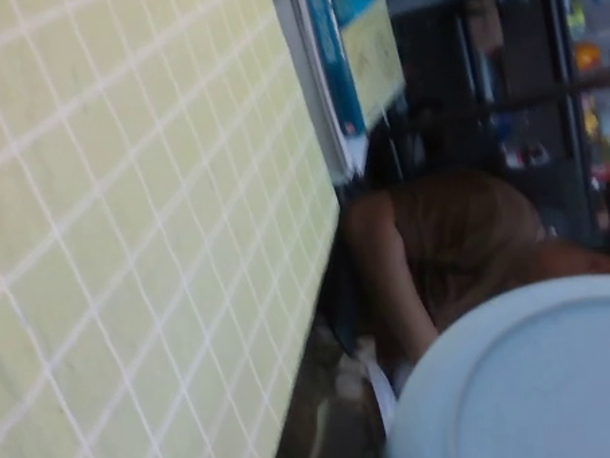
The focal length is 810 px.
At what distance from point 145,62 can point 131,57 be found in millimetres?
18

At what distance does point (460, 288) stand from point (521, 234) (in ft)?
0.455

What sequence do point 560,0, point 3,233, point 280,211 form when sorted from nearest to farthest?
point 3,233 < point 280,211 < point 560,0

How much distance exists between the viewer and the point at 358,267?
128.6cm

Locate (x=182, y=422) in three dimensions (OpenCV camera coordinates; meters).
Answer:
(-0.064, 0.100, 0.415)

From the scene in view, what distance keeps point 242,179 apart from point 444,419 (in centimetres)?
49.5

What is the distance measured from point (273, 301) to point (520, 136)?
6.543 feet

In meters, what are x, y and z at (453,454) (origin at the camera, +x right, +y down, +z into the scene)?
(0.016, 0.025, 0.089)

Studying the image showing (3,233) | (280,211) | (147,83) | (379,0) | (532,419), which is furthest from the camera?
(379,0)

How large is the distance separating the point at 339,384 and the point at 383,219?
27.5 cm

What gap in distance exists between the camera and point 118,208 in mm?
400

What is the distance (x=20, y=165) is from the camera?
1.087ft

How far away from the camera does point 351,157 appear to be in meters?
0.887

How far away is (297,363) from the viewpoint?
0.616m

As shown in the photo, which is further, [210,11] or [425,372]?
[210,11]

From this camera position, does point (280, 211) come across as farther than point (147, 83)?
Yes

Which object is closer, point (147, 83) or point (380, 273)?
point (147, 83)

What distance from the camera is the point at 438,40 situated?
2279 millimetres

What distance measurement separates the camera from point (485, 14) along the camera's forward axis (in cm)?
223.5

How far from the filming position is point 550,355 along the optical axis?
0.099 meters

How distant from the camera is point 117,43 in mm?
440

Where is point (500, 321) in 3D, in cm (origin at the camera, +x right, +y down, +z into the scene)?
(2.4, 1.2, 10.2)

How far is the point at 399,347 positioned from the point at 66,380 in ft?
3.149
